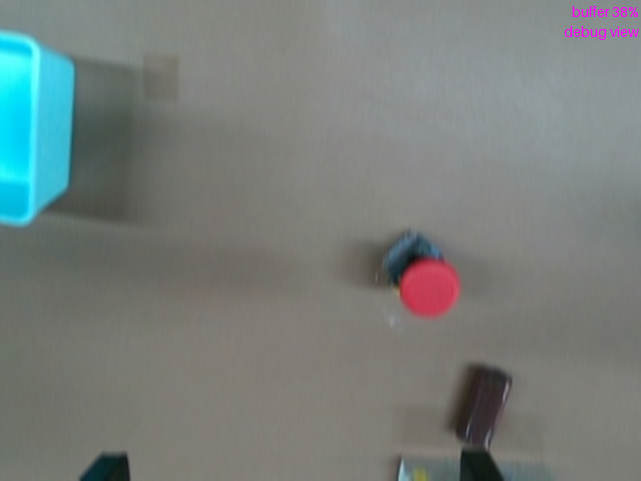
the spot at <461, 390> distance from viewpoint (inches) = 17.9
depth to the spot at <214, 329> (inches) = 17.1
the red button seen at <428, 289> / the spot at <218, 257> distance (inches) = 6.3
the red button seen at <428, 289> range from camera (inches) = 13.9
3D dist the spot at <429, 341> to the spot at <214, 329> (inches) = 6.7
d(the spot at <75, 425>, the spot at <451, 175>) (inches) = 14.0
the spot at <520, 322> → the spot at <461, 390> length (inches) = 2.9
